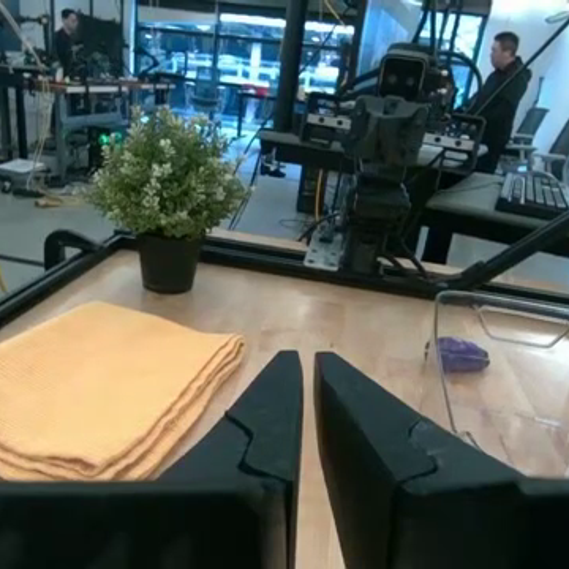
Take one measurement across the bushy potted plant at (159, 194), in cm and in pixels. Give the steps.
Physical size ≈ 14.1 cm
Opposite edges: (103, 161), (213, 226)
Apparent size = √((213 - 103)² + (226 - 161)²) = 128 px
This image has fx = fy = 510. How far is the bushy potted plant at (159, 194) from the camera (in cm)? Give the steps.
Depth = focal length × physical size / apparent size = 510 × 14.1 / 128 = 56.2 cm
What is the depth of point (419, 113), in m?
0.51
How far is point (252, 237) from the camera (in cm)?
86.3
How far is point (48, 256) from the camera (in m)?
0.70
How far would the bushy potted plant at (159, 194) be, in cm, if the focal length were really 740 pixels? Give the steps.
Depth = focal length × physical size / apparent size = 740 × 14.1 / 128 = 81.5 cm
